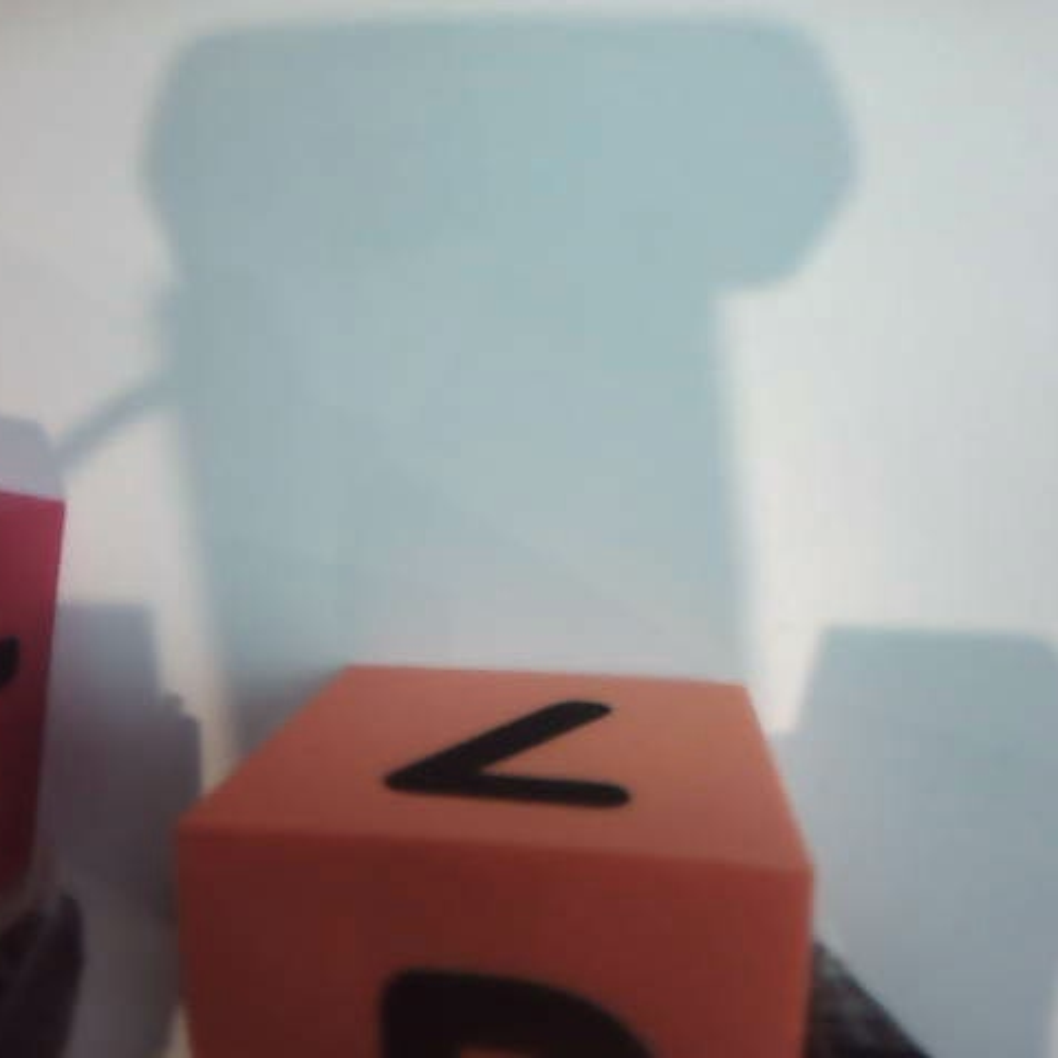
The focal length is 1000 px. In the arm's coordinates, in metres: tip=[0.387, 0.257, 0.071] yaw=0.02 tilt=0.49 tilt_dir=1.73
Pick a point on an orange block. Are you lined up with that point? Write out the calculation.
Orange block: pixel (497, 862)
Where the gripper would land: (415, 915)
Gap right in the picture: about 0.009 m
Gap up in the picture: about 0.014 m
Picture right, in the arm's axes = (cos(yaw), sin(yaw)) = (cos(0.02), sin(0.02)) = (1.000, 0.020)
Picture up, in the arm's axes = (-sin(yaw), cos(yaw)) = (-0.020, 1.000)
Move = gap right * picture right + gap up * picture up = 0.009 * (1.000, 0.020) + 0.014 * (-0.020, 1.000) = (0.009, 0.014) m
New position = tip + move = (0.387, 0.257) + (0.009, 0.014) = (0.396, 0.271) m
Length of the move = sqrt(0.009^2 + 0.014^2) = 0.017 m
Lined up (within 0.02 m)? 0.017 < 0.02, so yes
